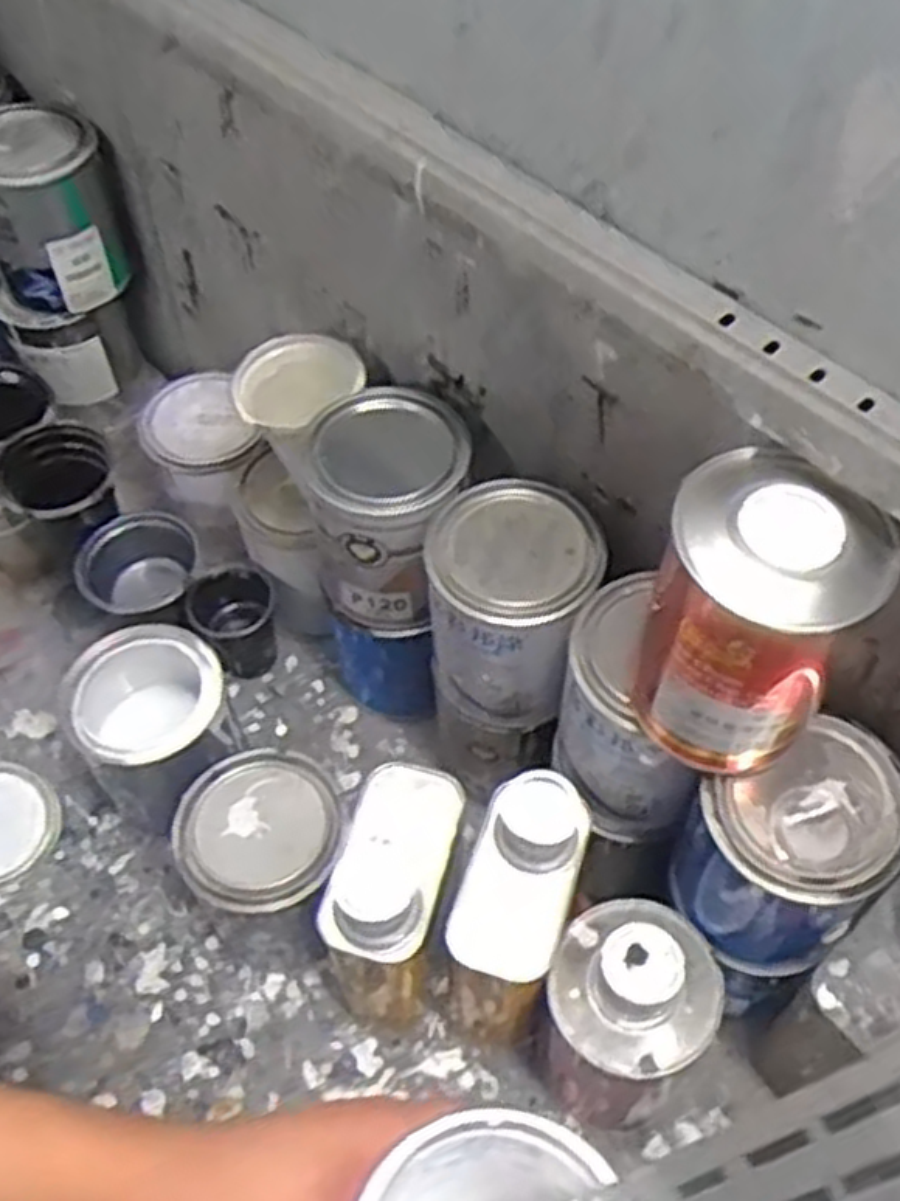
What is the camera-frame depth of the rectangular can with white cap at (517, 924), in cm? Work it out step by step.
Opposite edges: (561, 774), (465, 1030)
Physical size across the view ~ 17.2 cm
Size in the image = sqrt((561 - 465)**2 + (1030 - 774)**2) = 273 px
Focal length ~ 1110 px
Depth = focal length * physical size / size in the image = 1110 * 17.2 / 273 = 69.9 cm
